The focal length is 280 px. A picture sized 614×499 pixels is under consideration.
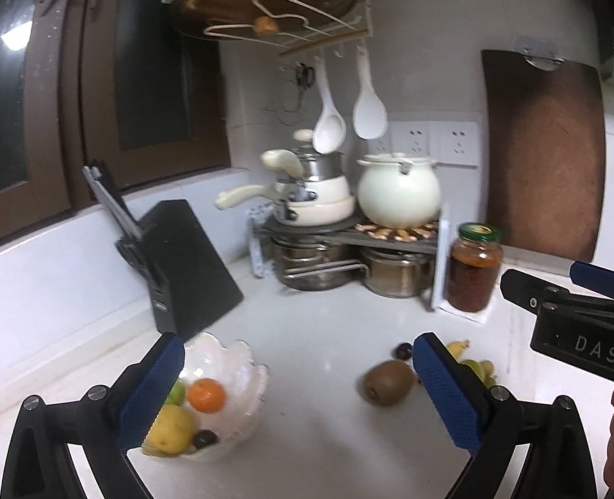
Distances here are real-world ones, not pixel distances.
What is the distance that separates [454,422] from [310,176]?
48.6 cm

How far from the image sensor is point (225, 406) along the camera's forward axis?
29.2cm

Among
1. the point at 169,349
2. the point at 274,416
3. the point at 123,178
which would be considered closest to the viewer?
the point at 169,349

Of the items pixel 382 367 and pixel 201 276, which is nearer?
pixel 382 367

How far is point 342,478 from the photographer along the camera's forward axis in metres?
0.205

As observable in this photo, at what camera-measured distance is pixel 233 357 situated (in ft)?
1.076

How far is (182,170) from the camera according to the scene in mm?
560

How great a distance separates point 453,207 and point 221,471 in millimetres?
604

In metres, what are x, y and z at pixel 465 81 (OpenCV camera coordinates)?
(0.317, -0.335, 0.412)

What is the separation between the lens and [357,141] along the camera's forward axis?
2.005 feet

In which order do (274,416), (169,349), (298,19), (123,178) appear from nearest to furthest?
(169,349)
(274,416)
(298,19)
(123,178)

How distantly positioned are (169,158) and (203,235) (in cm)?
23.5

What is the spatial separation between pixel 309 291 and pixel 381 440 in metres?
0.357

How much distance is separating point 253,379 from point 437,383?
0.849 feet

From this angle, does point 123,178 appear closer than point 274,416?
No

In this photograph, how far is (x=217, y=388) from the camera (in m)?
0.288

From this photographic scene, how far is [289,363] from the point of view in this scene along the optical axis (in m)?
0.378

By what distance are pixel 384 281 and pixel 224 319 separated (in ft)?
1.020

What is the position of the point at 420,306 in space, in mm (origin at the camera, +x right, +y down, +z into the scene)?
(209, 104, 473)

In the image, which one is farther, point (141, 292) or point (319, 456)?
point (141, 292)

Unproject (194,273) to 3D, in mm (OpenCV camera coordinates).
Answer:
(-185, 39, 432)

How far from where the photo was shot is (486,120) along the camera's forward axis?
417 mm

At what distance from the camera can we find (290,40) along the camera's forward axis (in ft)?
1.531
